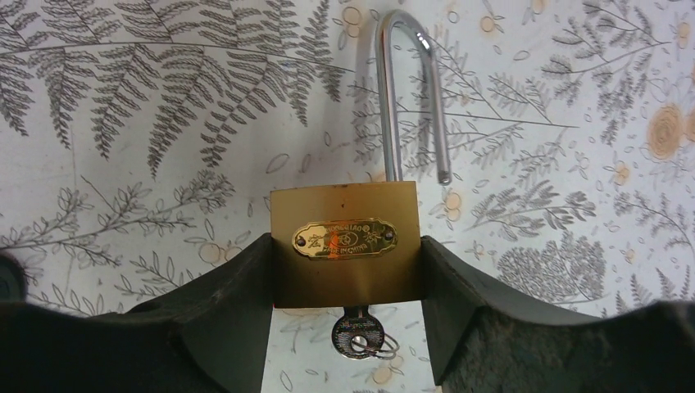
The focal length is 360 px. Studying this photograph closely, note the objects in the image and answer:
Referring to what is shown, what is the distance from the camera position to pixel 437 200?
0.20 metres

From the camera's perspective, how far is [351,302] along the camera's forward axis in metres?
0.13

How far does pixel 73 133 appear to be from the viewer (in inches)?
5.17

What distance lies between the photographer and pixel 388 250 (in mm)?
130

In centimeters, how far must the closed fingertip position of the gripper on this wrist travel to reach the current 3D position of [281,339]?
6.6

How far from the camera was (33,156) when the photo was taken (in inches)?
5.04

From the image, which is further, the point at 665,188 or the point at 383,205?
the point at 665,188

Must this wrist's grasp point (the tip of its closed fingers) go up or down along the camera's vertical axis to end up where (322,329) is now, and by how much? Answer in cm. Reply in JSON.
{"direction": "down", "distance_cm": 4.8}

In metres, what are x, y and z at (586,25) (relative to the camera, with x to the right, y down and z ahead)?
(0.145, -0.107, 0.215)

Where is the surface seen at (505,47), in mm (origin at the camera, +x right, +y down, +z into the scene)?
(86, -86, 196)

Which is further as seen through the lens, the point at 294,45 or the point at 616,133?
the point at 616,133

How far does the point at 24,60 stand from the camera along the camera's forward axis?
0.404 feet

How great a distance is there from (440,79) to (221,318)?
0.16m

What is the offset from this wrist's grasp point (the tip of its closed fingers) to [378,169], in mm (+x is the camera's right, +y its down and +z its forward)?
(15, -34, 30)

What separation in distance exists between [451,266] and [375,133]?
0.09 metres

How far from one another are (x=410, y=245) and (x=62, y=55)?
5.67 inches

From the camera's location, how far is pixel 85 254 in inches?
5.47

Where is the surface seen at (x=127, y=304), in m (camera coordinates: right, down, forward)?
(-0.094, 0.044, 0.147)

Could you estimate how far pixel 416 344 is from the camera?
0.677 ft

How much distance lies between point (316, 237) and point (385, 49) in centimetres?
9.5

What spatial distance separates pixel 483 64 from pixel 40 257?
0.727 feet

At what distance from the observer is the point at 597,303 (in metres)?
0.26

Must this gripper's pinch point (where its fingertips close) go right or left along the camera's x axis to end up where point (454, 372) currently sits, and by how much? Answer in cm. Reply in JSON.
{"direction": "right", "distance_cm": 3.0}

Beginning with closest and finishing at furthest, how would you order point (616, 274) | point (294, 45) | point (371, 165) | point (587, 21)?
point (294, 45), point (371, 165), point (587, 21), point (616, 274)

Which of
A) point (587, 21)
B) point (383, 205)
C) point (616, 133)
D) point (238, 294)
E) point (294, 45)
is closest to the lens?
point (238, 294)

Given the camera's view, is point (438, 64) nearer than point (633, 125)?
Yes

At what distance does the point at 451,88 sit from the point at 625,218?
7.13 inches
